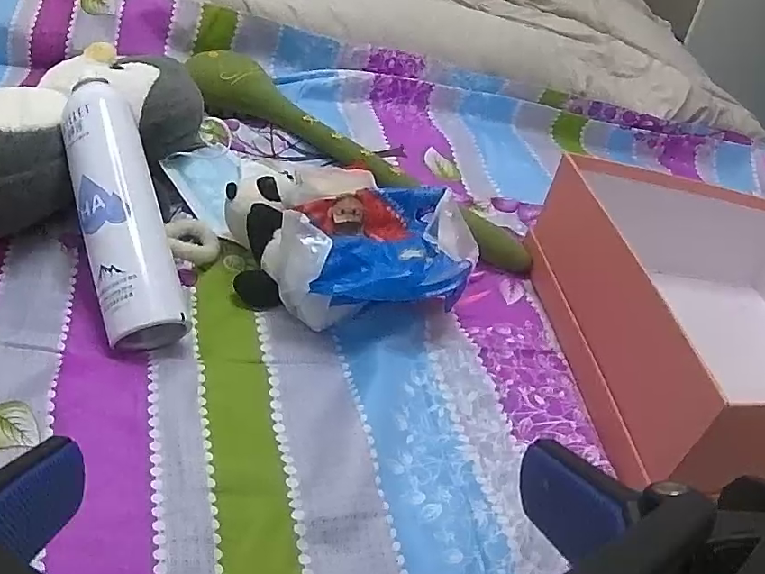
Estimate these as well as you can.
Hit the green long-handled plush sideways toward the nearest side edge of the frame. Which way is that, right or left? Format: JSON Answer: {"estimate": "left"}
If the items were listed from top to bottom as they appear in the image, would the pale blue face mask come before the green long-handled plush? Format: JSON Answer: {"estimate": "no"}
